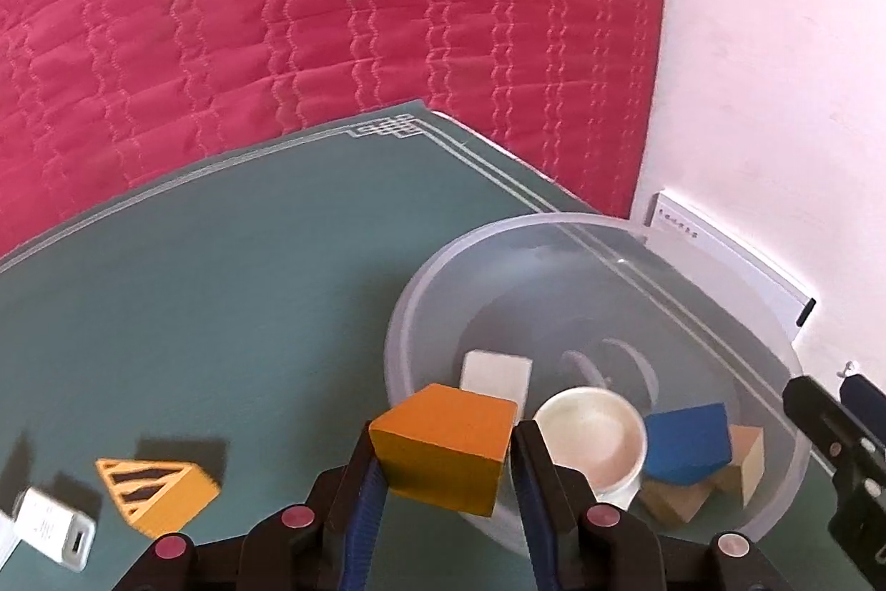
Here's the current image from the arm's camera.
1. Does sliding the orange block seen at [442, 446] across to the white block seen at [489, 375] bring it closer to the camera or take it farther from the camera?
Farther
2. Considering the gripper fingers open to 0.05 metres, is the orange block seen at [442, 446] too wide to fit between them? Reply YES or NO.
NO
